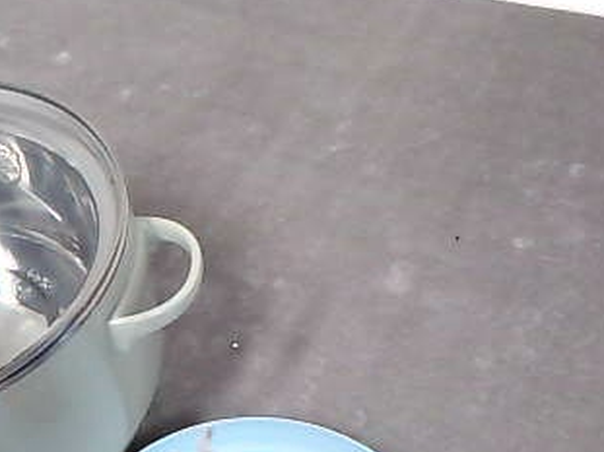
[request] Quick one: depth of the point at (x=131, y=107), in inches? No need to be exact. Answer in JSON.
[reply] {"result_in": 27}
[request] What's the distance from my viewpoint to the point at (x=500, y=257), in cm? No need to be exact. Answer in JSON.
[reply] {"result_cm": 58}
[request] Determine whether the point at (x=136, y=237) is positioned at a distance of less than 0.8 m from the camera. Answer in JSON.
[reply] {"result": true}
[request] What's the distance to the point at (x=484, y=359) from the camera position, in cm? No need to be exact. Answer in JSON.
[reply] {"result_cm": 52}
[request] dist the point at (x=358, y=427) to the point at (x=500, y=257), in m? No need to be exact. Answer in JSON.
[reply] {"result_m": 0.16}
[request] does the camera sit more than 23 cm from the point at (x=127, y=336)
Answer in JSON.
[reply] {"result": true}
